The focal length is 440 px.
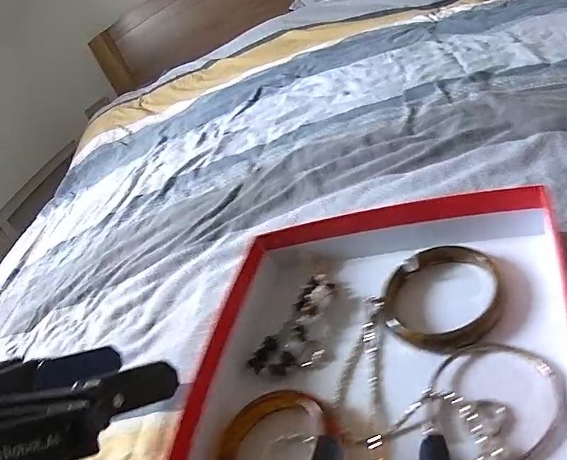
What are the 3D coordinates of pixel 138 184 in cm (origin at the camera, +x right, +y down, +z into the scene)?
(-28.4, -9.9, 82.4)

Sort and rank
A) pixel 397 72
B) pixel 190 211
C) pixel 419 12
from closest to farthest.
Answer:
pixel 190 211 < pixel 397 72 < pixel 419 12

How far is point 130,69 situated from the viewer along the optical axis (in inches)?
74.41

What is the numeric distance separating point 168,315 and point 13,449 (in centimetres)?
26.7

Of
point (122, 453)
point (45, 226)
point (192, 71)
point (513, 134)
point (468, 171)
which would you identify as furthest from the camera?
point (192, 71)

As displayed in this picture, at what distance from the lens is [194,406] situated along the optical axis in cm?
23.6

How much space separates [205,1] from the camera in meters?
1.671

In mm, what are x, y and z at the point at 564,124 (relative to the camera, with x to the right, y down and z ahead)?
(244, -111, 334)

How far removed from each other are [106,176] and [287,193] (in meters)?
0.833

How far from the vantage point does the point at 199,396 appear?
240 millimetres

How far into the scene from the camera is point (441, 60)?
650 mm

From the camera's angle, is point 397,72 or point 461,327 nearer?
point 461,327

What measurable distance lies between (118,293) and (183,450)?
29.1cm

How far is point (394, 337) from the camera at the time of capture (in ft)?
0.779

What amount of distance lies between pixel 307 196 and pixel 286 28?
1.169 m

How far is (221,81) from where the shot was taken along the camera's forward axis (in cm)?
135.4

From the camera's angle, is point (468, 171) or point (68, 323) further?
point (68, 323)

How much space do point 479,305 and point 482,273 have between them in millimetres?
25

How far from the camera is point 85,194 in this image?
107.8 centimetres

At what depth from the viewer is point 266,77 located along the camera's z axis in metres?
1.102

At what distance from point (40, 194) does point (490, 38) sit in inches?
79.16

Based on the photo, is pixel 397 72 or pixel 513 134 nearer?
pixel 513 134

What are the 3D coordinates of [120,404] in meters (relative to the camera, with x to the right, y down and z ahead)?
(-0.072, 0.068, 0.166)
